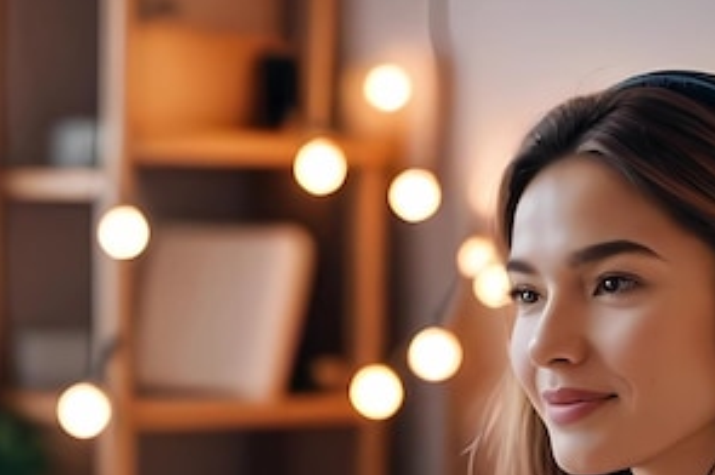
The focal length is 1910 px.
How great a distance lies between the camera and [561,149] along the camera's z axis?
154 cm

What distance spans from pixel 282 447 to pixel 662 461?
5.11 feet

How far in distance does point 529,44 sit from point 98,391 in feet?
2.36

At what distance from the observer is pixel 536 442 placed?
1.65 m

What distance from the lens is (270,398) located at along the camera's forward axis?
2.70m

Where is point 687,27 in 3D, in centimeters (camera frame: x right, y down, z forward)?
(39, -25, 226)

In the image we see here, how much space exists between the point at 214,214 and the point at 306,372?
1.00 feet

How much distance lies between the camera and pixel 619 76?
238 cm

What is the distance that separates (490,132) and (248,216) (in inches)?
23.1

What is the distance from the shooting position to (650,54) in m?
2.31

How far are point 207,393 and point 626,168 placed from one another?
4.51 ft

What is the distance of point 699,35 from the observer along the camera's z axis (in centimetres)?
224

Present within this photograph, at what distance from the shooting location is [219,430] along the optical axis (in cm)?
300

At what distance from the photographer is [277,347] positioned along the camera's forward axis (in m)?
2.70

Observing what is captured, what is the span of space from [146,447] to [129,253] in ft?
1.99

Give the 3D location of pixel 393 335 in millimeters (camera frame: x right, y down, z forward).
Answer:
(53, 144, 2809)

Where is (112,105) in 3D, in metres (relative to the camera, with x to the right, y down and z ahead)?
(-0.33, -0.18, 2.63)

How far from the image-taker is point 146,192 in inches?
116
